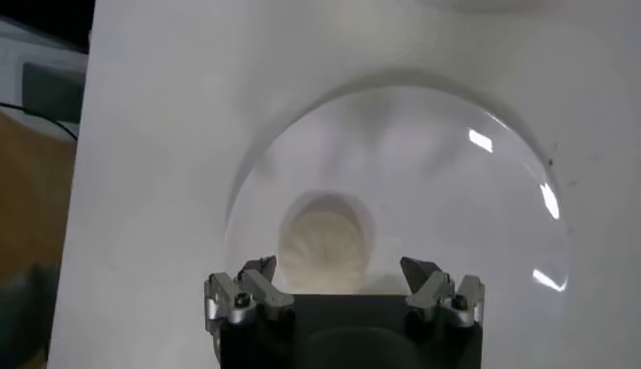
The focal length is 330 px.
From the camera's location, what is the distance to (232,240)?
0.293m

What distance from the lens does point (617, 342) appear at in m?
0.339

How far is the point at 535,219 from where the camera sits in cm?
31.7

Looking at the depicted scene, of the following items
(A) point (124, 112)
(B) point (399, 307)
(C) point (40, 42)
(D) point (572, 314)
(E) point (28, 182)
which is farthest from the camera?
(E) point (28, 182)

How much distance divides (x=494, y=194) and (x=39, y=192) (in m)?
1.077

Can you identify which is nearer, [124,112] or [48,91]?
[124,112]

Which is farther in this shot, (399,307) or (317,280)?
(317,280)

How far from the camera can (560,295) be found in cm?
32.2

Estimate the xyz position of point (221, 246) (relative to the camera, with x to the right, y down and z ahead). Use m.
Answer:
(-0.095, 0.056, 0.305)

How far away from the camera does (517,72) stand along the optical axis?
316mm

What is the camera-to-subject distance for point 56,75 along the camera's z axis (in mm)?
752

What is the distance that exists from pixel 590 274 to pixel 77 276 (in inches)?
19.69

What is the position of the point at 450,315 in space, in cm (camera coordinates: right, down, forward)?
(5.7, 5.8, 14.6)

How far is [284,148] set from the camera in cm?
29.0

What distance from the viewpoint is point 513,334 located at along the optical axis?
32.5 cm

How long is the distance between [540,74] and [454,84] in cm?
8.8

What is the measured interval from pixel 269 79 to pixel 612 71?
335 mm

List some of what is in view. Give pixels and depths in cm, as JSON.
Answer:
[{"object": "plate", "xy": [481, 202], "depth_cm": 31.6}, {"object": "baozi", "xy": [326, 241], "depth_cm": 30.6}]
